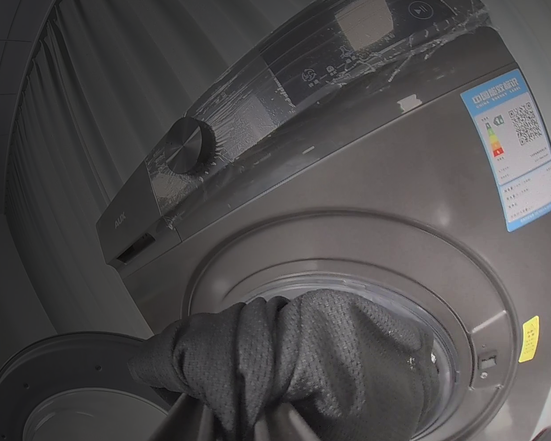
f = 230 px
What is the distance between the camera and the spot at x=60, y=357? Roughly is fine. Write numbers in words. Twenty centimetres
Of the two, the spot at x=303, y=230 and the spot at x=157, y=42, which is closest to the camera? The spot at x=303, y=230
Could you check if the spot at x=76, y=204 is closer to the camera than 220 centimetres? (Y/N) Y
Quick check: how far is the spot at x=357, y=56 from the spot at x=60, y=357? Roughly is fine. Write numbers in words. Forty-nine centimetres
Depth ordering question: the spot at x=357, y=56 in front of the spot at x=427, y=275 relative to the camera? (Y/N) Y
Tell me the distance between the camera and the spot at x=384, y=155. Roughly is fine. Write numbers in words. Eighteen centimetres
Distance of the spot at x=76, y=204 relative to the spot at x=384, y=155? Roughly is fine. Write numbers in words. One hundred seventy-three centimetres
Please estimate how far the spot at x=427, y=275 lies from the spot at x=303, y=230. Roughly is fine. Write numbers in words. Twelve centimetres
